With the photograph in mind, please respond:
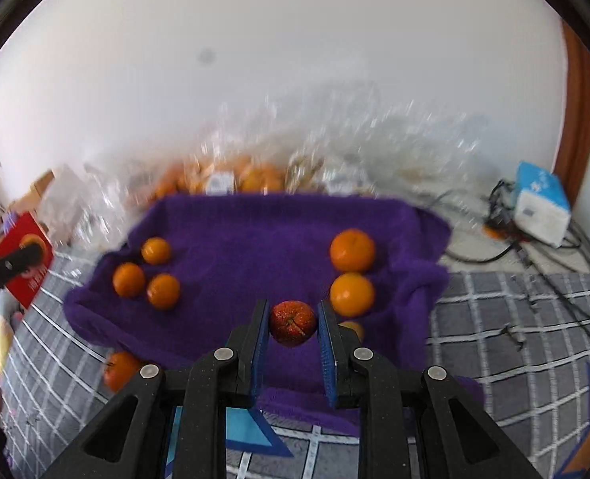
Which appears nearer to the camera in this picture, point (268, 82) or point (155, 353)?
point (155, 353)

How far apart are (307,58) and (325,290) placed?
0.330 meters

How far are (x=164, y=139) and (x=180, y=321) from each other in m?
0.405

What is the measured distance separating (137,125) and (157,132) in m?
0.065

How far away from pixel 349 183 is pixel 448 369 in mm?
222

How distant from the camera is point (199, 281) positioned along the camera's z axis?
0.236 meters

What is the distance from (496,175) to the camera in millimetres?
320

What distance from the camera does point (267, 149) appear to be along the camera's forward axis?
0.352 m

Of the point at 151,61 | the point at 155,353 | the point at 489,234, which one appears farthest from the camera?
the point at 151,61

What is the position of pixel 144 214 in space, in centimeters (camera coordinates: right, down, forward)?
(-23.2, -4.0, 32.6)

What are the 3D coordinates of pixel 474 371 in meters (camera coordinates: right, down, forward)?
(0.137, 0.099, 0.128)

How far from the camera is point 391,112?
26.3 cm

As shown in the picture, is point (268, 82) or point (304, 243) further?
point (268, 82)

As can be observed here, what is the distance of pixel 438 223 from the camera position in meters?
0.230

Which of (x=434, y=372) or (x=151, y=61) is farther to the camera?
(x=151, y=61)

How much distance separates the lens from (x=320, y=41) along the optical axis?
0.275m

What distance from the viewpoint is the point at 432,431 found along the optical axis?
43 mm

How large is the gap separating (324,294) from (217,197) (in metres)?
0.184

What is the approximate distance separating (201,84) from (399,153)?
34.8 cm

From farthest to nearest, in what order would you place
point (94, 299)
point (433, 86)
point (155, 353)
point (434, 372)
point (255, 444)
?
point (433, 86), point (94, 299), point (155, 353), point (255, 444), point (434, 372)

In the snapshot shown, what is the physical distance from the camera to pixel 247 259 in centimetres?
25.1

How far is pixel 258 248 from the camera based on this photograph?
10.26 inches

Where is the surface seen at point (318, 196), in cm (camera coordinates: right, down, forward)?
(2.6, -4.8, 26.5)
